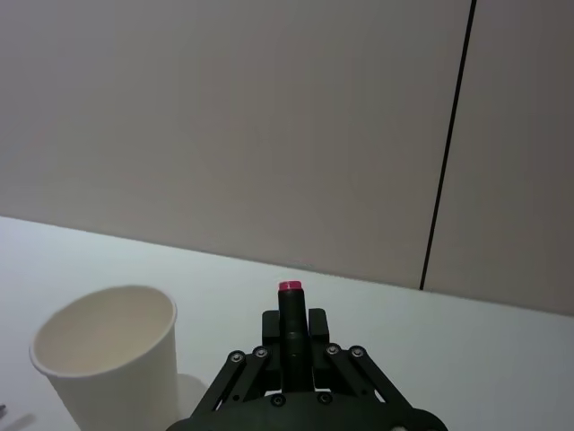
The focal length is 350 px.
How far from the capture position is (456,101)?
0.336 meters

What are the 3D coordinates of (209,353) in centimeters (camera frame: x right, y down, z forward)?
(-7.7, 14.0, 35.8)

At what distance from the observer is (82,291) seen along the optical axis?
1.469 ft

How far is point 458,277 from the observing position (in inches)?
16.43

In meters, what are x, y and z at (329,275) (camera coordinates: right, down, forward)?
(0.059, 0.078, 0.466)

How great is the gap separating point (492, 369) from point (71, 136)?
1.991 feet

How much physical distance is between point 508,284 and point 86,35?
58.7 cm

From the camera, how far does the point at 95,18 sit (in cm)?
42.1

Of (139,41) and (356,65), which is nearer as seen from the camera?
(356,65)

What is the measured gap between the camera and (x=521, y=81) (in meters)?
0.310

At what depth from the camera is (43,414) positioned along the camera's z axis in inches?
12.02

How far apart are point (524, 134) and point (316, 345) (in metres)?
0.306

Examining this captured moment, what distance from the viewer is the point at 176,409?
0.915 feet

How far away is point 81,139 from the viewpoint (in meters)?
0.518

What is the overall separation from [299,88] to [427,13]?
13.8cm

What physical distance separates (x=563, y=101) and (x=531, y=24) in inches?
2.82

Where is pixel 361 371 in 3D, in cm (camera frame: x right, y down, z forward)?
(2.9, 5.9, 13.3)

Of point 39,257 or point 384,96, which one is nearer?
point 384,96

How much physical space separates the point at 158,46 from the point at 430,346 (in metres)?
0.448

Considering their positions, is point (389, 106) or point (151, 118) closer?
point (389, 106)

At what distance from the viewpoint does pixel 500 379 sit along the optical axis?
0.320m

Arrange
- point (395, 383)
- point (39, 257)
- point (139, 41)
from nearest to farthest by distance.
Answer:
point (395, 383), point (139, 41), point (39, 257)

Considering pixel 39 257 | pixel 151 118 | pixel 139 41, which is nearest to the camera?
pixel 139 41
